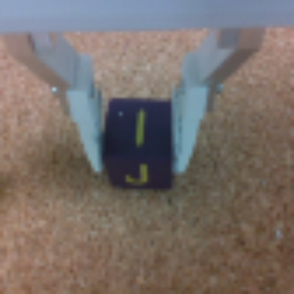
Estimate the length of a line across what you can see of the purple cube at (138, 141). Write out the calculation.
Real span ≈ 4.6 cm
Opposite edges: (138, 99), (138, 187)
Apparent span = 187 - 99 = 88 px
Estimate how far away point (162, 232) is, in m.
0.189
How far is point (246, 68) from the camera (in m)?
0.247
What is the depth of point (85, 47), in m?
0.255
